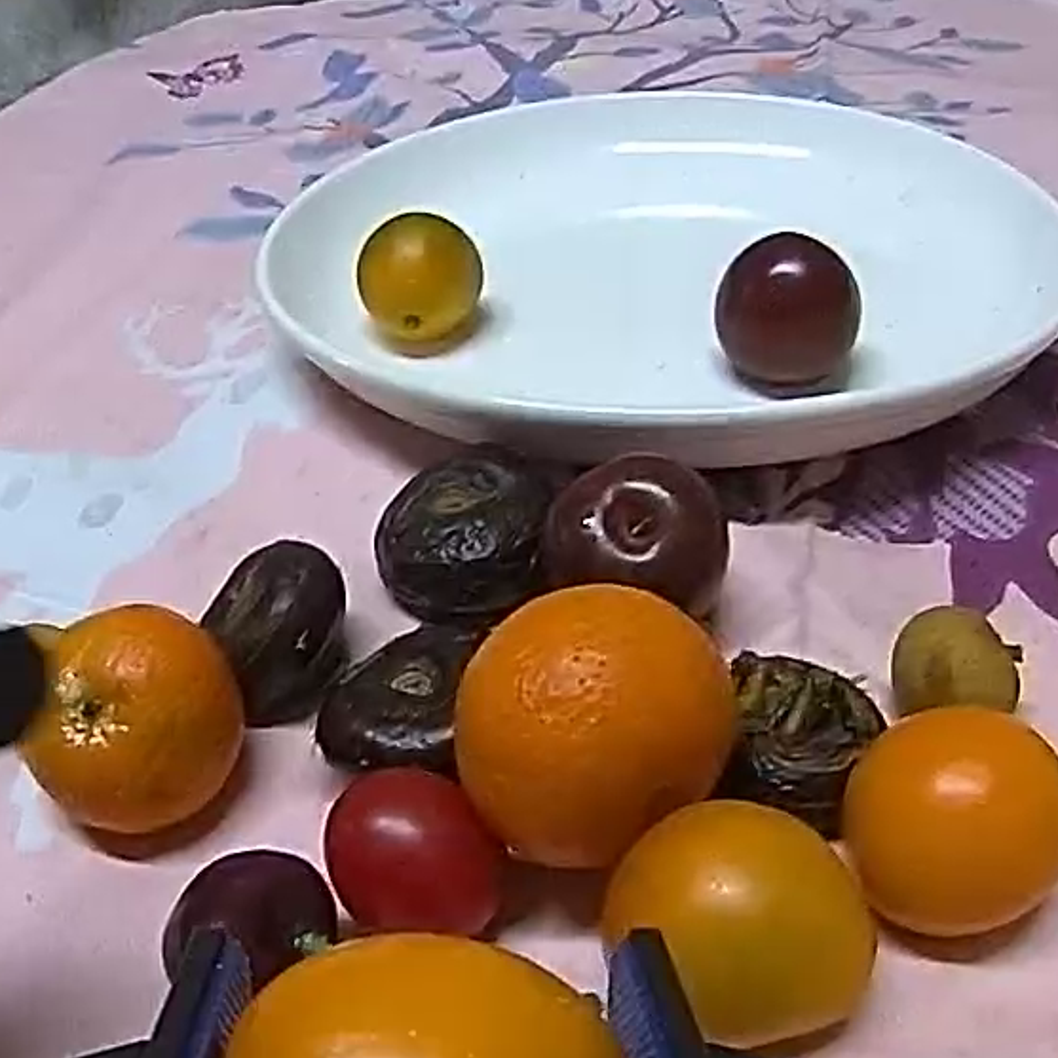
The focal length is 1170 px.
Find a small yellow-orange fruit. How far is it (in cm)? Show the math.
Pixel: (420, 282)
Endpoints: (356, 283), (483, 283)
Apparent size = 483 − 356 = 127 px
Real size ≈ 3.7 cm
Depth = focal length × real size ÷ apparent size = 1170 × 3.7 ÷ 127 = 34.1 cm
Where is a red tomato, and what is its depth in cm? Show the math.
Pixel: (411, 851)
Endpoints: (323, 849), (505, 856)
Apparent size = √((505 − 323)² + (856 − 849)²) = 182 px
Real size ≈ 2.9 cm
Depth = focal length × real size ÷ apparent size = 1170 × 2.9 ÷ 182 = 18.6 cm
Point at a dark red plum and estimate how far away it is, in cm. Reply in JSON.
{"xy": [787, 310], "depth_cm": 28.3}
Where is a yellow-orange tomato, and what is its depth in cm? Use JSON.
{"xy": [739, 924], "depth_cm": 15.8}
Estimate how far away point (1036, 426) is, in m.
0.288
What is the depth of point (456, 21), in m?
0.678
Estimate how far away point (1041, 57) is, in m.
0.556
